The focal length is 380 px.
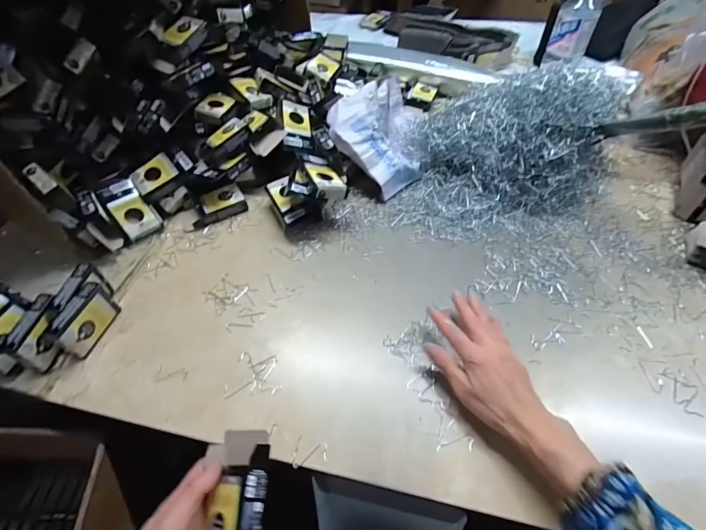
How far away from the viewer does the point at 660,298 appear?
480mm

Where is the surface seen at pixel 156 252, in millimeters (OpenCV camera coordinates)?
(-290, -19, 556)

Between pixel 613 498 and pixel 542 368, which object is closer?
pixel 613 498

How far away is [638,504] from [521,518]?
0.10 m

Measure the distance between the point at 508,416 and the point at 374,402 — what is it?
0.13 metres

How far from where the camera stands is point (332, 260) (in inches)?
21.10

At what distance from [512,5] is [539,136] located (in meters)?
1.71

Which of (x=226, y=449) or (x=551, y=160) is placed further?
(x=551, y=160)

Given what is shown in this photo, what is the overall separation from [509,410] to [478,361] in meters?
0.05

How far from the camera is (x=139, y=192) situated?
0.56 metres

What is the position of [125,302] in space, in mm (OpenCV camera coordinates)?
(-300, 50, 498)

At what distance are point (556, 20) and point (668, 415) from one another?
0.76 metres

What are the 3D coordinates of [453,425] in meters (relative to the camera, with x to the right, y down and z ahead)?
(0.104, 0.166, 0.390)

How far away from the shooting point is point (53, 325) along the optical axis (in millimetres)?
409

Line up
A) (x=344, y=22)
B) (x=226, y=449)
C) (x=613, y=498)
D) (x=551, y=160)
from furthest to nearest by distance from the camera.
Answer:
1. (x=344, y=22)
2. (x=551, y=160)
3. (x=226, y=449)
4. (x=613, y=498)

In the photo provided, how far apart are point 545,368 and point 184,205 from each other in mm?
558

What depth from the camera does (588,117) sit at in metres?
0.53

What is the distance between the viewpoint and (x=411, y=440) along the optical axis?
14.99 inches

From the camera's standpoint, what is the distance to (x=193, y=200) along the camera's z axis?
60.0cm

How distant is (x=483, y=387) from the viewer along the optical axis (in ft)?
1.22

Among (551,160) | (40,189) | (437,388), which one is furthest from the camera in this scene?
(551,160)

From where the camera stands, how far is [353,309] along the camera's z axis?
48.1 cm

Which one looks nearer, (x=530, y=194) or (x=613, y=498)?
(x=613, y=498)
